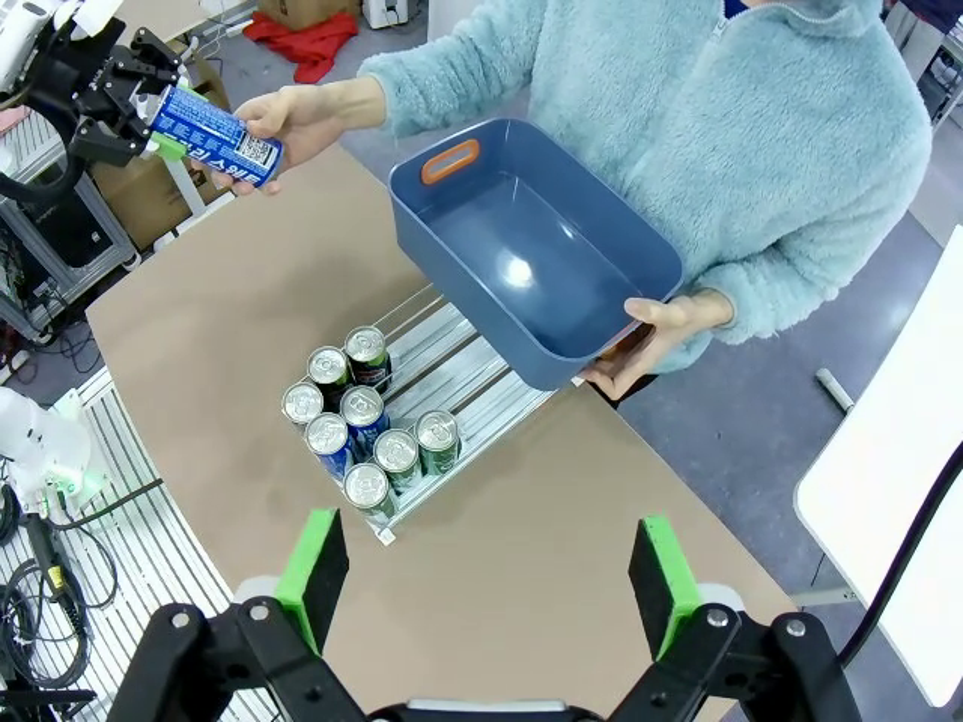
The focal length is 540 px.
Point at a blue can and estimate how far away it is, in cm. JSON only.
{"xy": [215, 139], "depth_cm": 40.9}
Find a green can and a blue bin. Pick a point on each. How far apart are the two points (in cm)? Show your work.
Green can: at (437, 429), depth ≈ 62.0 cm
Blue bin: at (527, 241), depth ≈ 63.8 cm
Offset in the image plane ≈ 24.8 cm
Depth offset = 63.8 − 62.0 = 1.8 cm
Distance = √(offset in the image plane² + depth offset²) = √(24.8² + 1.8²) = 24.9 cm
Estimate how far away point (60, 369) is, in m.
1.66
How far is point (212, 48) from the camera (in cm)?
245.6
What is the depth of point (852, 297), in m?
2.03
